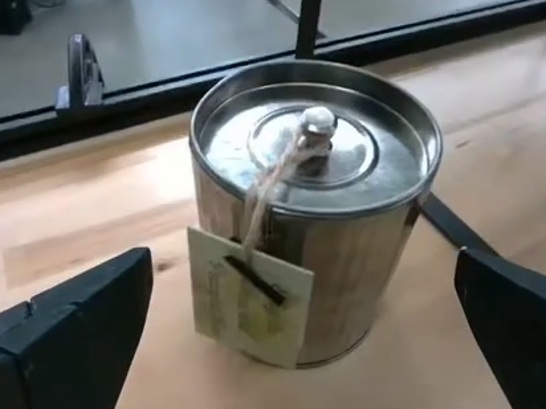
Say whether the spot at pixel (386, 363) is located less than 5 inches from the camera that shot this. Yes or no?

no

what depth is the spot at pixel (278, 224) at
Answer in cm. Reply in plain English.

Along the camera's viewing axis, the spot at pixel (278, 224) is 11.1 centimetres out.

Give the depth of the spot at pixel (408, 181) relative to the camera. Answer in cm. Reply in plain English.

The camera is separated from the spot at pixel (408, 181) by 12.0 centimetres.

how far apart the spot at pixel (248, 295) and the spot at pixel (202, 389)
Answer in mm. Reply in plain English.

Going straight from the spot at pixel (248, 295) to the spot at pixel (202, 389) covers 62 millimetres.

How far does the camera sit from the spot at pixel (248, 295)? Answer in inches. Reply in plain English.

Measured from the camera, the spot at pixel (248, 295) is 4.8 inches away.

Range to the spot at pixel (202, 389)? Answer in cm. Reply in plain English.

The estimated depth of the spot at pixel (202, 389) from the camera is 16.1 centimetres.

